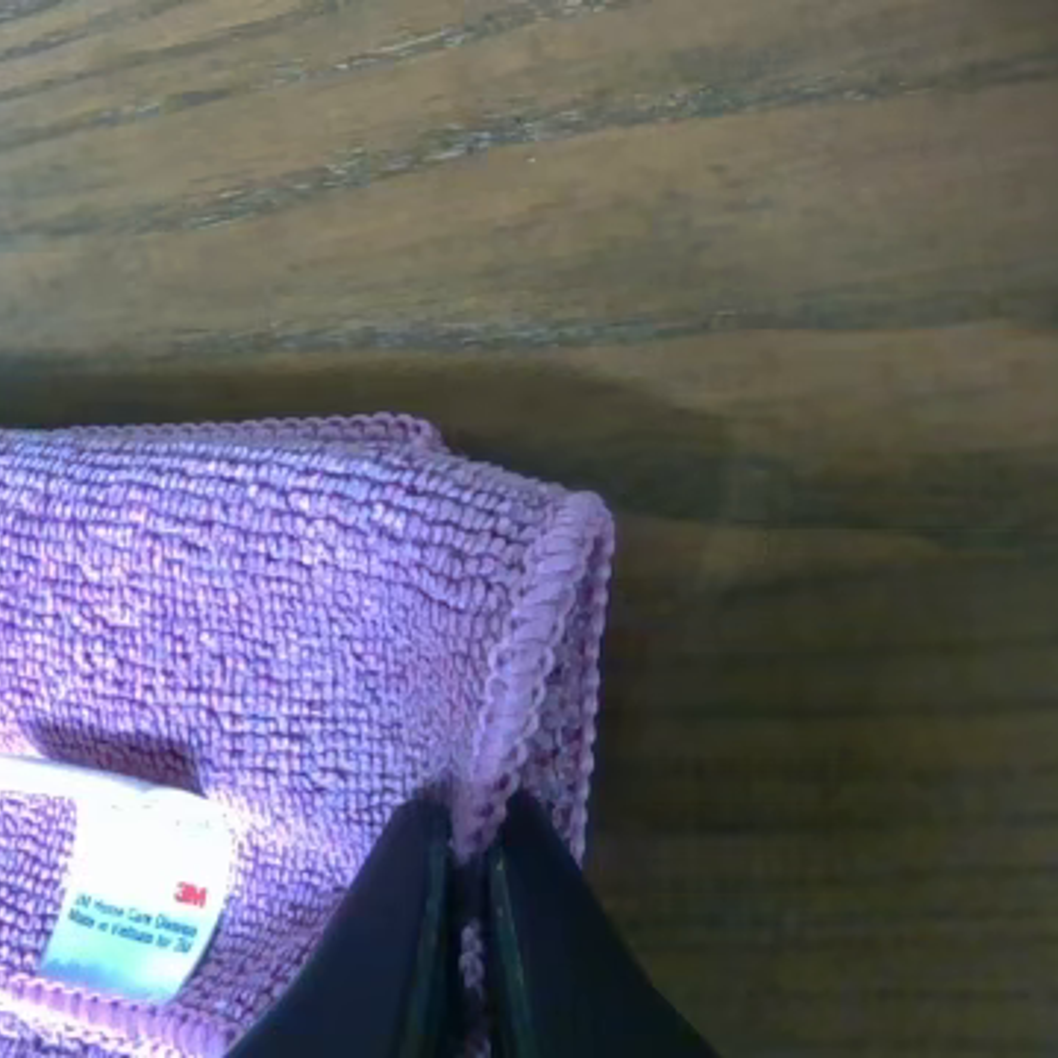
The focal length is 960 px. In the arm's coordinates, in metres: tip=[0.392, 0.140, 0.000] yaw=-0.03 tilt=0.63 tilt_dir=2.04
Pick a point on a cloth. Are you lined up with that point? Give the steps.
Cloth: at (265, 612)
Where the gripper would land if lowered straight down: (486, 853)
Offset right in the image ≈ -0.019 m
Offset up in the image ≈ 0.025 m
Image right, in the arm's axes = (cos(yaw), sin(yaw)) = (cos(-0.03), sin(-0.03)) = (1.000, -0.030)
Image up, in the arm's axes = (-sin(yaw), cos(yaw)) = (0.030, 1.000)
Move = offset right × image right + offset up × image up = -0.019 × (1.000, -0.030) + 0.025 × (0.030, 1.000) = (-0.018, 0.026) m
Target = tip + move = (0.392, 0.140) + (-0.018, 0.026) = (0.374, 0.166) m
Length of the move = √((-0.018)² + 0.026²) = 0.032 m
Lined up (within 0.02 m)? 0.032 ≥ 0.02, so no
